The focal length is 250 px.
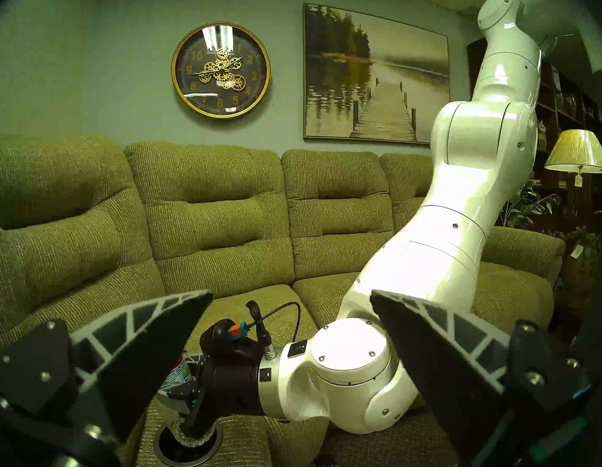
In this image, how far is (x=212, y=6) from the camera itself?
128.8 cm

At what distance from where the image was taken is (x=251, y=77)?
4.694 ft

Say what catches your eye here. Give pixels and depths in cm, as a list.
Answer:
- silver-rimmed cup holder (164, 450): 30.7 cm

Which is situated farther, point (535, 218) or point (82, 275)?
point (535, 218)

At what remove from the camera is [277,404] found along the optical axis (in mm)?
230

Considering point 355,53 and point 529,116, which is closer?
point 529,116

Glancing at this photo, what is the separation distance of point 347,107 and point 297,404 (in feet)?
5.791

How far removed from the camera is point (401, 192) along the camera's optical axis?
1.413 metres

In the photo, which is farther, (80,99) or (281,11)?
(281,11)

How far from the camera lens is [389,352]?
222 mm

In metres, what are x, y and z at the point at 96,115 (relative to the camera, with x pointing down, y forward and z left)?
(-0.718, 1.282, 1.250)

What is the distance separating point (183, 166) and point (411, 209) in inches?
47.31

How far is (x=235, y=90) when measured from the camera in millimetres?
1426

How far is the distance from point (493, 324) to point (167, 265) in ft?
3.992

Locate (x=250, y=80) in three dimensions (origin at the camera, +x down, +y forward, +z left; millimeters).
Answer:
(-937, 1434, 302)

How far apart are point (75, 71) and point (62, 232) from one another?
51.71 inches

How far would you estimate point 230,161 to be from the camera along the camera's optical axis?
111.4 centimetres

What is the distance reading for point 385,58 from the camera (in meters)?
1.612
